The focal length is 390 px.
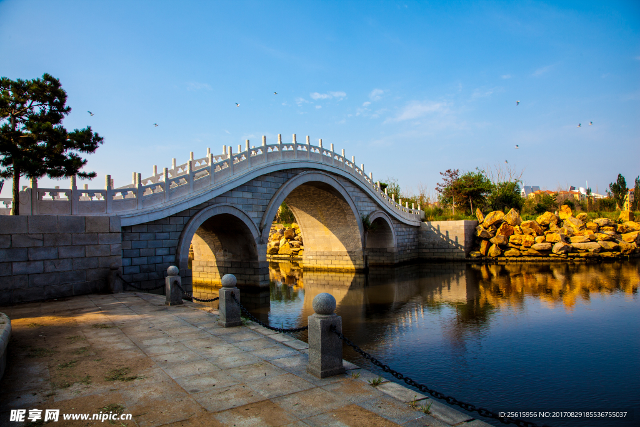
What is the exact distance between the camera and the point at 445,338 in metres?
8.43

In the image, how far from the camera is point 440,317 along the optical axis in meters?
10.4

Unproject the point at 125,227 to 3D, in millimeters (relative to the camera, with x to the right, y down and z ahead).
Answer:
(-5302, 392, 10758)

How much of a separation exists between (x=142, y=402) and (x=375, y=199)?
1972cm

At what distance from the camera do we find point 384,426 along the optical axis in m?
3.13

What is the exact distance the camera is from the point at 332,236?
22484mm

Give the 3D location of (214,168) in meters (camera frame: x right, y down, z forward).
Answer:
(-3.68, -1.57, 13.80)

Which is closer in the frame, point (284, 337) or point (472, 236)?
point (284, 337)

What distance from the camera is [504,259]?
76.7ft

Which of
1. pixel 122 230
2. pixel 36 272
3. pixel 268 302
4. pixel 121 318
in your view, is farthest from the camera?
pixel 268 302

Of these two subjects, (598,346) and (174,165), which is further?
(174,165)

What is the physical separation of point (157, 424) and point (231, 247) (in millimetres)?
13475

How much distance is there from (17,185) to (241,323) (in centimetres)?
733

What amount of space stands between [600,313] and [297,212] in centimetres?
1513

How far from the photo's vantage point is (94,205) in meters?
10.1

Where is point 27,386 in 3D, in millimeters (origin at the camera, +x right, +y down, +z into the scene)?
(-2938, 1737, 3963)

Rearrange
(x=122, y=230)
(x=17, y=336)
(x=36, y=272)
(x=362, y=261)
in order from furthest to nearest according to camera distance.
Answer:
(x=362, y=261)
(x=122, y=230)
(x=36, y=272)
(x=17, y=336)

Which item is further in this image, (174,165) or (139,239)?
(174,165)

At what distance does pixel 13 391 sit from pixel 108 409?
1155mm

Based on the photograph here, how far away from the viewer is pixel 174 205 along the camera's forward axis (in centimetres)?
1200

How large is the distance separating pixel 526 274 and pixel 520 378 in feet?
43.0

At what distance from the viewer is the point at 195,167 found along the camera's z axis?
51.8 ft

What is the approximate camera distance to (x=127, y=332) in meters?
6.16
